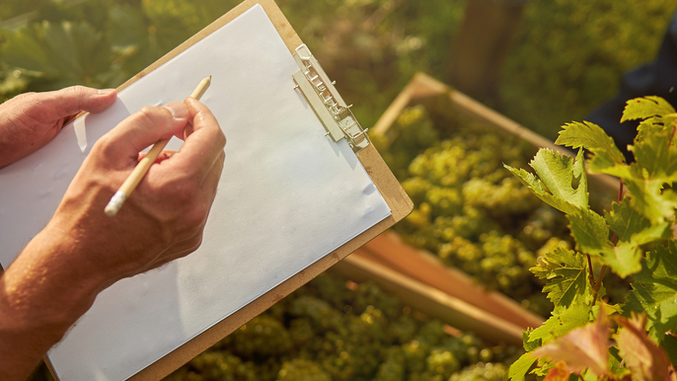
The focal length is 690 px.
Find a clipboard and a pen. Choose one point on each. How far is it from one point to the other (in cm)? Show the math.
Clipboard: pixel (329, 143), depth ≈ 60.3 cm
Pen: pixel (146, 161), depth ≈ 51.0 cm
Offset in the image plane ≈ 13.6 cm
Depth offset = 60.3 − 51.0 = 9.3 cm
Distance = √(offset in the image plane² + depth offset²) = √(13.6² + 9.3²) = 16.5 cm
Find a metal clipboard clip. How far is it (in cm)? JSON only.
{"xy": [327, 101], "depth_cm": 60.0}
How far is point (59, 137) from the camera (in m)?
0.611
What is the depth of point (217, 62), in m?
0.630
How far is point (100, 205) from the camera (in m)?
0.497
